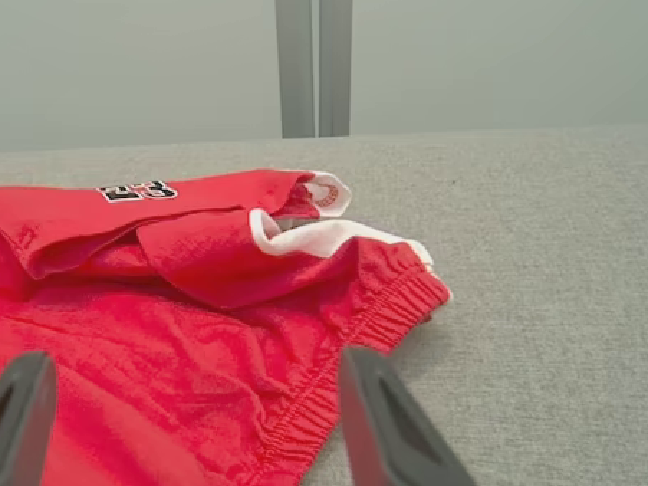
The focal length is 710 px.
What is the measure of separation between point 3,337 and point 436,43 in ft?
1.998

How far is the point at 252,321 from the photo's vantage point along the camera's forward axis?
0.284 meters

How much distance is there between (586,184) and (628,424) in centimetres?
18.5

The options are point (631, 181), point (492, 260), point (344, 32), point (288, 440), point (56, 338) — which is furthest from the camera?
point (344, 32)

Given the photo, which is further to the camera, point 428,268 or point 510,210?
point 510,210

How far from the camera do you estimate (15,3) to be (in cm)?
73.6

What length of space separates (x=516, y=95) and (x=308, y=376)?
60.7 centimetres

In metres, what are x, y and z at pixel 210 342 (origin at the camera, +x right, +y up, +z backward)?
(-0.043, -0.038, -0.266)

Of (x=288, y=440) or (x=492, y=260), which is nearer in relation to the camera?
(x=288, y=440)

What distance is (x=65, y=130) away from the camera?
0.805 metres

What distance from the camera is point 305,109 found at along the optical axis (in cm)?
80.7

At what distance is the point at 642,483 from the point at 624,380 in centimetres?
4.7

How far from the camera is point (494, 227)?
1.219 feet

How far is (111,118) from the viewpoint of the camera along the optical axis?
2.631 feet

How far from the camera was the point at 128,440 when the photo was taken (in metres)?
0.211

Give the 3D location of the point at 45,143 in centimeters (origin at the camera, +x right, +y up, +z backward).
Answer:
(-33.1, 12.2, -81.3)

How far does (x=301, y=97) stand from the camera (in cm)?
79.8

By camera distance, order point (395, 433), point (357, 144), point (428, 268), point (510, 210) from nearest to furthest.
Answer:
1. point (395, 433)
2. point (428, 268)
3. point (510, 210)
4. point (357, 144)

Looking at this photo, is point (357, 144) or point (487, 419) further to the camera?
point (357, 144)

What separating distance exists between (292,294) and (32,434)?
0.676ft

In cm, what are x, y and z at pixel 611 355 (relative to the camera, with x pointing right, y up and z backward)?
(10.6, -4.4, -29.1)

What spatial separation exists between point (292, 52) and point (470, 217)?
448mm

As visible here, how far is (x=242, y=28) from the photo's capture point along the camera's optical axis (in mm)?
758
